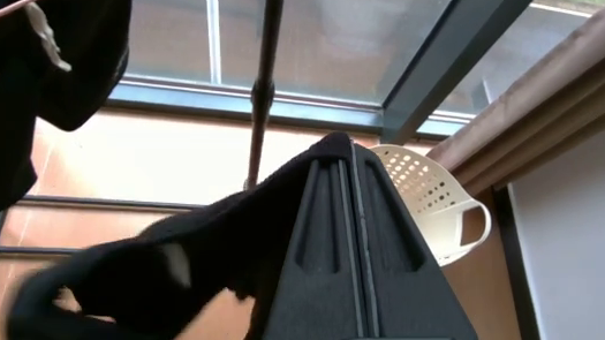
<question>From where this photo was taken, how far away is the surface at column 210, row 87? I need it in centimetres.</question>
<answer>About 146.3 cm</answer>
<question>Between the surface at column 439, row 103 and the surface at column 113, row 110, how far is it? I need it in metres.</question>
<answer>About 1.159 m</answer>
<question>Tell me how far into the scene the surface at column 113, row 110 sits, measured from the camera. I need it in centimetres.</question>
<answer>About 140.5 cm</answer>
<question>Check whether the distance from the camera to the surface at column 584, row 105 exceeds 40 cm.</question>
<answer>Yes</answer>
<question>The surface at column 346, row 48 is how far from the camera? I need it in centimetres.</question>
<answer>About 127.6 cm</answer>
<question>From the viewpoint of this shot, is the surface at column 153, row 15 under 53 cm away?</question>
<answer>No</answer>
